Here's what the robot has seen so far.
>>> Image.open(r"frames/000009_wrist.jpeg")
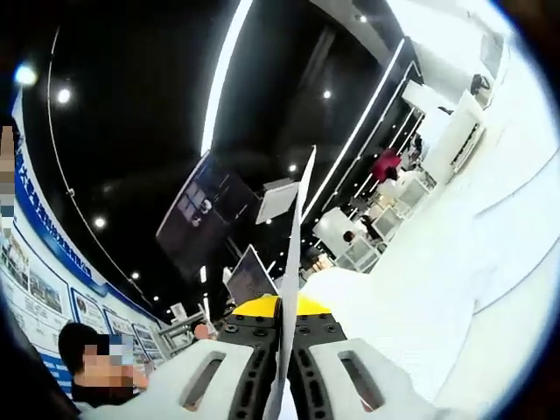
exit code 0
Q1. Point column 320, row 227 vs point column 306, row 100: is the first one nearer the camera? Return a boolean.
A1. false

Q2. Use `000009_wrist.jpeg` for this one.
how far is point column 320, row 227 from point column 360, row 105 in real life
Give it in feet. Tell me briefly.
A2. approx 13.8ft

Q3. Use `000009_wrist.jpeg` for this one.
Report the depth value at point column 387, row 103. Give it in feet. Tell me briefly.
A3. Depth: 12.3ft.

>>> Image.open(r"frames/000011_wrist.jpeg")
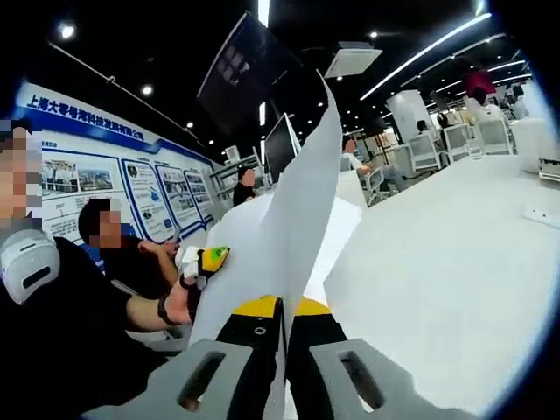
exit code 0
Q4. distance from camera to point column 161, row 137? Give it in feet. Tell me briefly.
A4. Maybe 8.3ft.

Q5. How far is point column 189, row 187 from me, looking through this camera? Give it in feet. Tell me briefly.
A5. Depth: 10.5ft.

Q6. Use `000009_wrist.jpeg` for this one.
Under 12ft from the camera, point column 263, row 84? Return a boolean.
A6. true

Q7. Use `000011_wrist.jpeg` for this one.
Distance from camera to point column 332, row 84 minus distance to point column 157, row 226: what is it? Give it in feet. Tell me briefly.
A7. Point column 332, row 84 sits 4.9ft further back.

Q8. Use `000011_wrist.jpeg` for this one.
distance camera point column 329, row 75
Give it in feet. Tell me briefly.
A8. About 8.4ft.

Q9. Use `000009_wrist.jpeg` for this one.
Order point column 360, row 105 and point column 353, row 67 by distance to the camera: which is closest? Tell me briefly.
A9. Closer: point column 353, row 67

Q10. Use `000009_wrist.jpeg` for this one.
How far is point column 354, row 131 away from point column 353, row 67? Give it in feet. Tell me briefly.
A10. ~5.2ft

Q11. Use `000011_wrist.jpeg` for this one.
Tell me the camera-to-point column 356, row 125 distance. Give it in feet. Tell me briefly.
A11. Its depth is about 14.7ft.

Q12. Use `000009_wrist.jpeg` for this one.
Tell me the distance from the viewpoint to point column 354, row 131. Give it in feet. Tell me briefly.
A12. Somewhere near 12.2ft.

